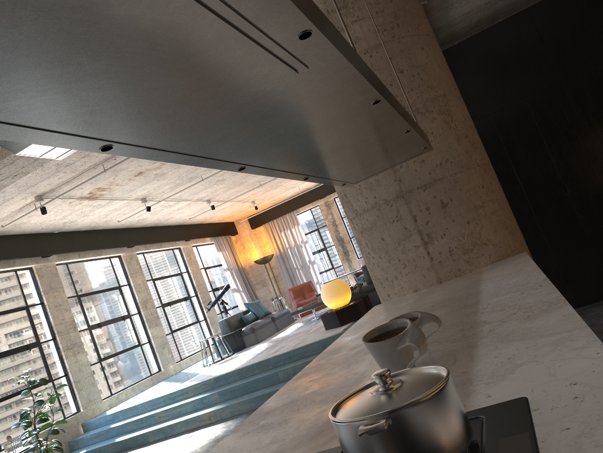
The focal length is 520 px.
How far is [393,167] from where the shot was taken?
9.98ft

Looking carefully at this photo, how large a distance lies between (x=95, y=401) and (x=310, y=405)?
847 cm

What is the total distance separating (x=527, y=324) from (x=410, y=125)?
3.18ft

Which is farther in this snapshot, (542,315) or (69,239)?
(69,239)

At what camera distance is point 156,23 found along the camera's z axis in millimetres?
730

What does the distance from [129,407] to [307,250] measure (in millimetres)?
7971

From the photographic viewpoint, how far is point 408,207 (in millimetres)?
3288

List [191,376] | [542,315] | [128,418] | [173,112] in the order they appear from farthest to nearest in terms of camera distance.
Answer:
1. [191,376]
2. [128,418]
3. [542,315]
4. [173,112]

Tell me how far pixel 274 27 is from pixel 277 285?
46.2 ft

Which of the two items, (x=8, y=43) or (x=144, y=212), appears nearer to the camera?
(x=8, y=43)

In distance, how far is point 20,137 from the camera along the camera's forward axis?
92 cm

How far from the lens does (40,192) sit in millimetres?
7014

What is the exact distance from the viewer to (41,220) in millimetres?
8245

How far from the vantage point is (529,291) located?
6.17 ft

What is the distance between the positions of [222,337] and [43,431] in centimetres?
327

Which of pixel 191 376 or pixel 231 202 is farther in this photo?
pixel 231 202

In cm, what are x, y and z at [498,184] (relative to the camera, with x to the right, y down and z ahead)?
(132, -28, 349)

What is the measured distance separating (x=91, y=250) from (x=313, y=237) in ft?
22.8

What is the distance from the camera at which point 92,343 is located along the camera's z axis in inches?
367

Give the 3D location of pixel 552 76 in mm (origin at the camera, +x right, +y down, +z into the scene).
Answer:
(2541, -1511, 5284)

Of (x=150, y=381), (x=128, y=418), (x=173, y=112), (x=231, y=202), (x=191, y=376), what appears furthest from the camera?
(x=231, y=202)

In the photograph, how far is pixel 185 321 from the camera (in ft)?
39.5

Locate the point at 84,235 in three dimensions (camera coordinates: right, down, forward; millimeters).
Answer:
(-4068, 171, 9789)
